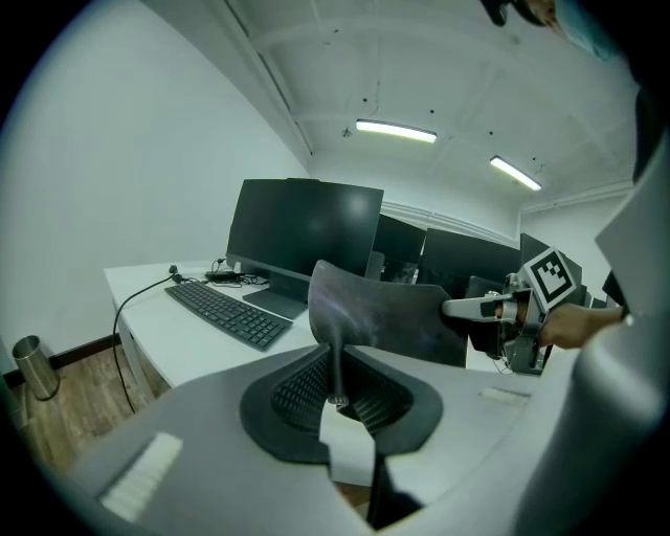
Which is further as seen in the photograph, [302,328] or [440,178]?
[440,178]

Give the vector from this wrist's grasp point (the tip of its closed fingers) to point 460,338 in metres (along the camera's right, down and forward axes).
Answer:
(0.168, 0.047, 0.067)

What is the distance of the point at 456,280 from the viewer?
0.731m

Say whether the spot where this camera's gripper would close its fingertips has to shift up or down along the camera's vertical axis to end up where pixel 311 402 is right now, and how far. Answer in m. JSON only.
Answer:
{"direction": "down", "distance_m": 0.027}

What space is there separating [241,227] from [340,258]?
398 mm

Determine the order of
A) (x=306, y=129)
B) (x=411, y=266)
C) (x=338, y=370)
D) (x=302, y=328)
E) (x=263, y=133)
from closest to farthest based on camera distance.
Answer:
(x=338, y=370) < (x=302, y=328) < (x=411, y=266) < (x=263, y=133) < (x=306, y=129)

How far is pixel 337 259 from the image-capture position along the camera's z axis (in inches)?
18.13

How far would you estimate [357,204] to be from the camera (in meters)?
0.445

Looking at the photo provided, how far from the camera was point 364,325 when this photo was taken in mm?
148

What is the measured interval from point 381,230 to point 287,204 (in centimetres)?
52.5

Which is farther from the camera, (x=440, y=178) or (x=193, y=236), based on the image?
(x=440, y=178)

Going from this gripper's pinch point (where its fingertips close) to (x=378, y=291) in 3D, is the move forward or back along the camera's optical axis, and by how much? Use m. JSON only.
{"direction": "forward", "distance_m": 0.065}

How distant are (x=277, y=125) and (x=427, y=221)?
10.878ft

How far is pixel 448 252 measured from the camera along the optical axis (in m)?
0.759

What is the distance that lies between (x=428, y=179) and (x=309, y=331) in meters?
3.926

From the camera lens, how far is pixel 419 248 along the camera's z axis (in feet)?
3.106

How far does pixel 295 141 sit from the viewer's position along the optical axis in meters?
2.634

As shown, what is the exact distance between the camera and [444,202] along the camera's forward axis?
2865 millimetres

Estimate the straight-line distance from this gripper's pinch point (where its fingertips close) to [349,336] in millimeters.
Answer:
24

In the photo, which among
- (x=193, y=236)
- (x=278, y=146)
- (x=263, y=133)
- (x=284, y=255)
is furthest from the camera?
(x=278, y=146)

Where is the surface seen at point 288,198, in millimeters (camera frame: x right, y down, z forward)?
(-155, -231, 492)

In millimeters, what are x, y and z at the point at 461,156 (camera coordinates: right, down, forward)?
(2569, -2261, 2293)

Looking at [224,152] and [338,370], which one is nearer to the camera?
[338,370]

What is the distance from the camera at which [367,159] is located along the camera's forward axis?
3.206 meters

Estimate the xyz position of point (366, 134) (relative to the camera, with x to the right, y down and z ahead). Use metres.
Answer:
(0.672, -2.785, 2.690)

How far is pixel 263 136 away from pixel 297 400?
277.2 cm

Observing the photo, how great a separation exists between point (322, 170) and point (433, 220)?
2.770 m
